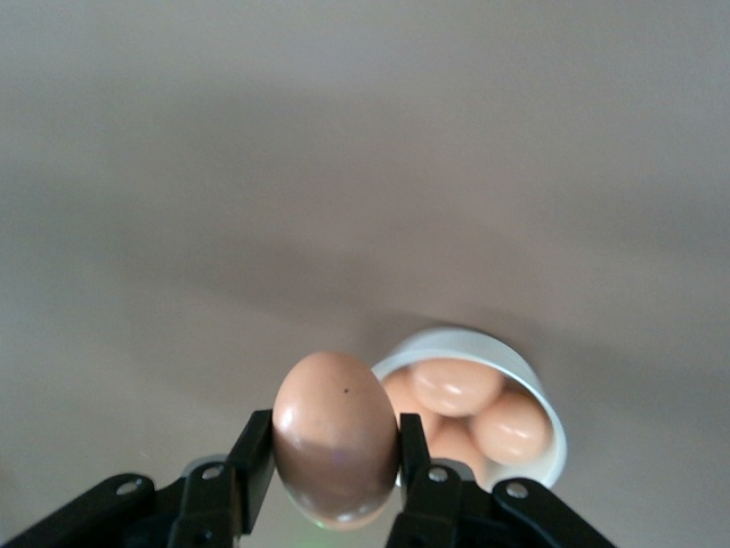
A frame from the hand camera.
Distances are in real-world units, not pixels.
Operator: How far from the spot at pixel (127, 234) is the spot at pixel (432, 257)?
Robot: 22.7 cm.
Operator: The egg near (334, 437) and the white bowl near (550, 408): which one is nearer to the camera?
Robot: The egg.
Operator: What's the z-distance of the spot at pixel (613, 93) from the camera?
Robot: 19.9 cm.
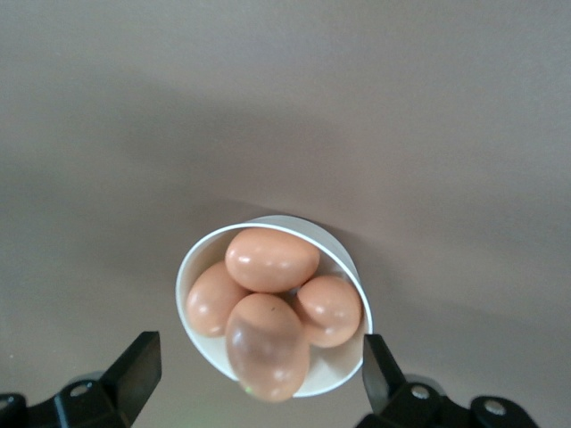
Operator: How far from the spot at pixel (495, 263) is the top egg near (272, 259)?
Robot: 12.8 cm.
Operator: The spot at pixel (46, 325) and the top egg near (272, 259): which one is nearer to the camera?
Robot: The top egg near (272, 259).
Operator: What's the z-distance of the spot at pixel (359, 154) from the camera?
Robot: 19.7 cm.
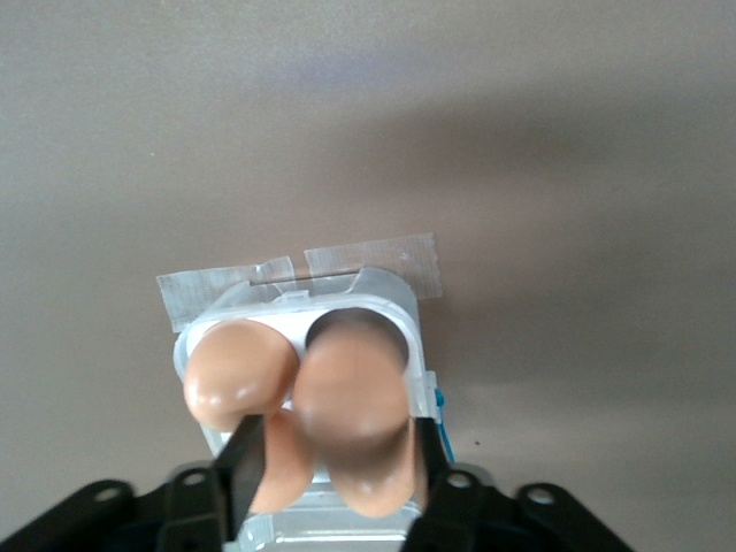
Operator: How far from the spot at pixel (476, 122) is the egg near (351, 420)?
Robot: 11.7 cm.
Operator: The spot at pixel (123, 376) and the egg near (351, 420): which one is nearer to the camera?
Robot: The egg near (351, 420).
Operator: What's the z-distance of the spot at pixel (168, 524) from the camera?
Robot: 9.3 cm.
